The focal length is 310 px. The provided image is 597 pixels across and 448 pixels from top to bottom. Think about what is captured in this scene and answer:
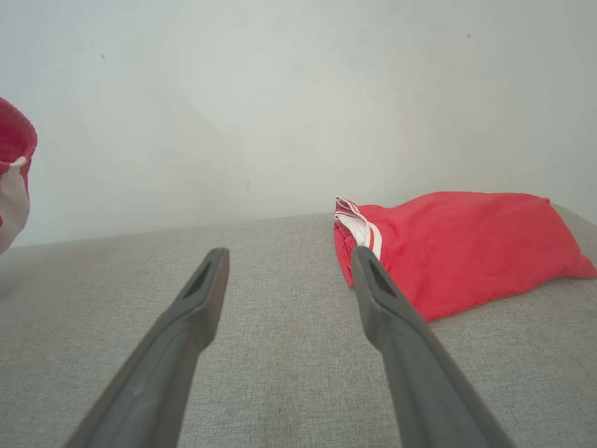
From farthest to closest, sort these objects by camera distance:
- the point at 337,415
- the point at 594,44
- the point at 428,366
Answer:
the point at 594,44, the point at 337,415, the point at 428,366

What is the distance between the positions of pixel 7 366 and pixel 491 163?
0.661 m

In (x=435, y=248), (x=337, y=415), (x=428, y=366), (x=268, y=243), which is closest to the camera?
(x=428, y=366)

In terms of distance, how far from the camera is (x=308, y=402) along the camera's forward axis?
0.185m

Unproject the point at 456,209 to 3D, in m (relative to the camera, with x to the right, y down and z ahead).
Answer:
(0.156, -0.014, 0.303)

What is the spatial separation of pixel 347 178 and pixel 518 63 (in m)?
0.307

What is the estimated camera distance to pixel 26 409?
0.200 meters

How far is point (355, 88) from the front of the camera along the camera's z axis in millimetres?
474

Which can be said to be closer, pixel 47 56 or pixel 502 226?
pixel 502 226

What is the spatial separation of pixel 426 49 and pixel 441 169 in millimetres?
190

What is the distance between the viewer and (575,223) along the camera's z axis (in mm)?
342

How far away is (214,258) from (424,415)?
0.226ft

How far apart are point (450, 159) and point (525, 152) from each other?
12.6cm

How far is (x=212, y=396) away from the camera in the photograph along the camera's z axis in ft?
0.637

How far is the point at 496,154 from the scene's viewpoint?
1.682 feet

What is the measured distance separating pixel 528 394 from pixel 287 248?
0.753ft

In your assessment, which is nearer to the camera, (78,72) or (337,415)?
(337,415)

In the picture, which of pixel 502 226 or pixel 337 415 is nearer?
pixel 337 415

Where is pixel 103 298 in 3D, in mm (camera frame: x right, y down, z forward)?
(-184, 71, 291)

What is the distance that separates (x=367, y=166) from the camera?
529 millimetres

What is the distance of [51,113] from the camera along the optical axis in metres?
0.503

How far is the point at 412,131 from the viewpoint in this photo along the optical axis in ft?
1.642

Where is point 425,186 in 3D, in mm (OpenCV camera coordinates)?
(224, -66, 542)
